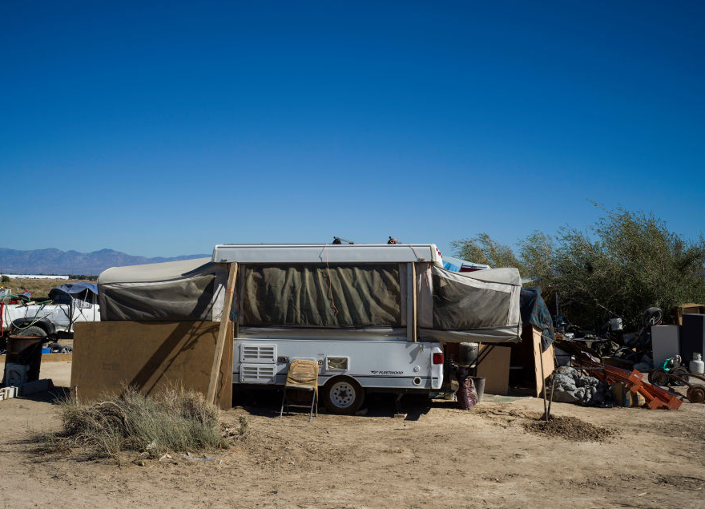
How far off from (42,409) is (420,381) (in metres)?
5.83

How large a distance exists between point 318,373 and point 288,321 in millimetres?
951

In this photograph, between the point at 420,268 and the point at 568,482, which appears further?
the point at 420,268

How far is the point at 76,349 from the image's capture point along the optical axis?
995cm

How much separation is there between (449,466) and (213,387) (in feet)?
12.4

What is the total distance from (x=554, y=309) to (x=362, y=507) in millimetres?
16235

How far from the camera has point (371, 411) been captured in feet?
32.8

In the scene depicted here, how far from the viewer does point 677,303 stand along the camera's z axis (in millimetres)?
18171

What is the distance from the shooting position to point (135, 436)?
6.84 m

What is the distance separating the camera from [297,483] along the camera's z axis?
6124 mm

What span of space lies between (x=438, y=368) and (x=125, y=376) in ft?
15.8

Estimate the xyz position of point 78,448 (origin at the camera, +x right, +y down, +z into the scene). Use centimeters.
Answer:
(-302, 214, 690)

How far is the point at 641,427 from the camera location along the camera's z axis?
362 inches

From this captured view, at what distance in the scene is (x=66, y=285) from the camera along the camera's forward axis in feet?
63.2

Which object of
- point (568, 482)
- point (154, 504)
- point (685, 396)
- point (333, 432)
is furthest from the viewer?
point (685, 396)

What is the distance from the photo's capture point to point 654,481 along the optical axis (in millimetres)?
6414

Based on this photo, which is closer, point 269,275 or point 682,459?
point 682,459

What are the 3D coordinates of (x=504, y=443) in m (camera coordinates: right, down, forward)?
(1.93, 2.40, 8.03)

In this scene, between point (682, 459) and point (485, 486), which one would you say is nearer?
point (485, 486)

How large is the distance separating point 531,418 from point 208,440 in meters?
5.04

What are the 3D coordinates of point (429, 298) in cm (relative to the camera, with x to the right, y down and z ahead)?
(115, 67, 951)

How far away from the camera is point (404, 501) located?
5642 millimetres

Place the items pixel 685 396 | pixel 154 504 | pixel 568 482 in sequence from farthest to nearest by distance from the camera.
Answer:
pixel 685 396, pixel 568 482, pixel 154 504
